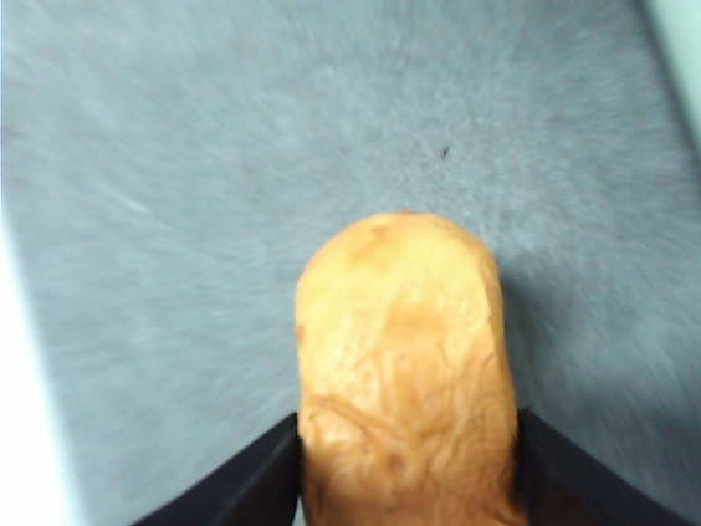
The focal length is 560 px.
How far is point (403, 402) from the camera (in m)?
0.105
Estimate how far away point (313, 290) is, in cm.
11.3
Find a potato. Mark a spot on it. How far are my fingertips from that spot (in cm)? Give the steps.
Where the fingertips would meet: pixel (412, 431), depth ≈ 12.3 cm
Potato: pixel (404, 398), depth ≈ 10.5 cm
Ahead = object depth − fingertip depth = 10.5 − 12.3 = -1.8 cm
Right of the fingertips ≈ -0.2 cm
Down from the fingertips ≈ -1.1 cm
Total distance = √(ahead² + right² + down²) = √((-1.8)² + (-0.2)² + (-1.1)²) = 2.1 cm
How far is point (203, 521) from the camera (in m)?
0.079
